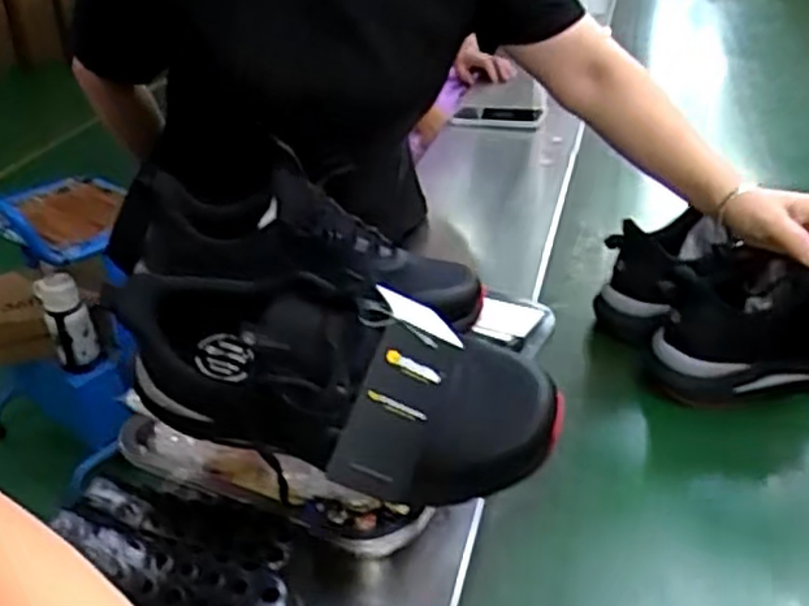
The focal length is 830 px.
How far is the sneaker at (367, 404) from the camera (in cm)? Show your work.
Edge pixels: (115, 305), (552, 451)
True size across the line of sight ~ 30.3 cm
Size in pixels = sqrt((552 - 115)**2 + (451 - 305)**2) = 461 px
Depth = focal length * true size / size in pixels = 830 * 30.3 / 461 = 54.6 cm
